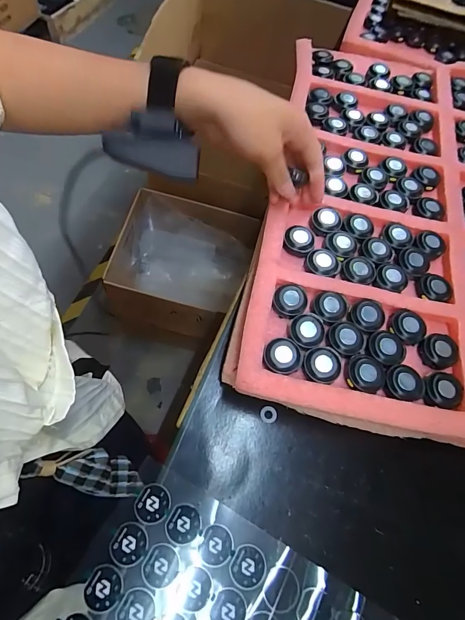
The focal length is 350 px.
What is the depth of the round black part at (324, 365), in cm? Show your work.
Edge pixels: (302, 365), (341, 365)
True size ≈ 3.1 cm
Apparent size = 341 - 302 = 39 px
Depth = focal length * true size / apparent size = 350 * 3.1 / 39 = 27.8 cm
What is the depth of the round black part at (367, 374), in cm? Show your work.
Edge pixels: (344, 374), (385, 374)
True size ≈ 3.3 cm
Apparent size = 385 - 344 = 41 px
Depth = focal length * true size / apparent size = 350 * 3.3 / 41 = 28.2 cm
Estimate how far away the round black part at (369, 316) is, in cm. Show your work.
Edge pixels: (349, 316), (385, 316)
True size ≈ 3.1 cm
Apparent size = 385 - 349 = 36 px
Depth = focal length * true size / apparent size = 350 * 3.1 / 36 = 30.1 cm
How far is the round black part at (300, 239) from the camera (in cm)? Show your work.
Edge pixels: (298, 225), (298, 257)
True size ≈ 2.9 cm
Apparent size = 257 - 225 = 32 px
Depth = focal length * true size / apparent size = 350 * 2.9 / 32 = 31.7 cm
